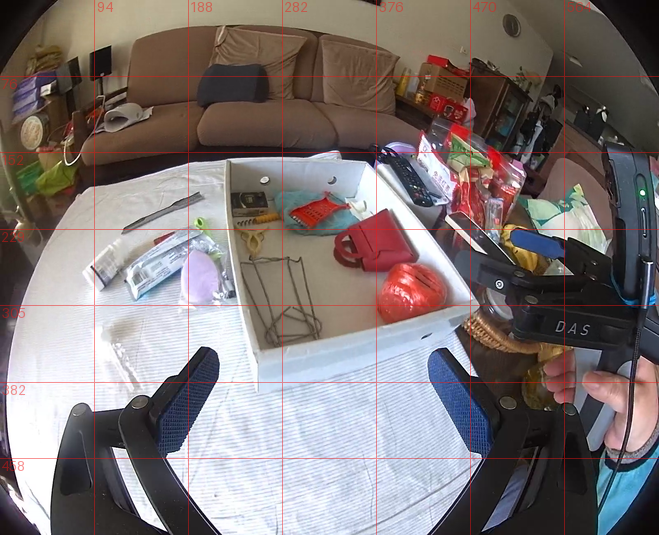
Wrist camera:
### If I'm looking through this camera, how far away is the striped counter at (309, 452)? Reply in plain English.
About 246 mm.

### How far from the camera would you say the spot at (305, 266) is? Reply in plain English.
430 mm or so.

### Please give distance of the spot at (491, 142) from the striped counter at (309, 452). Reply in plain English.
roughly 2814 mm

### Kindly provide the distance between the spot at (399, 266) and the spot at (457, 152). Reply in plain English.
Approximately 467 mm.

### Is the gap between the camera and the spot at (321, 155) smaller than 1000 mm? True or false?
True

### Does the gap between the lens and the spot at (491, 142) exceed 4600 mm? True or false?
False

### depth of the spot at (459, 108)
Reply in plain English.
Around 1592 mm.

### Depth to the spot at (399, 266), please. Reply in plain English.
Close to 352 mm.

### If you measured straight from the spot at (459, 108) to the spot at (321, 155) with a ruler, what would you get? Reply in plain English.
Just about 1825 mm.

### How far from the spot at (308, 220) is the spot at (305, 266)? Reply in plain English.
My estimate is 95 mm.

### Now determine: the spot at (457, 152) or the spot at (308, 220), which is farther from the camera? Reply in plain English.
It would be the spot at (457, 152).

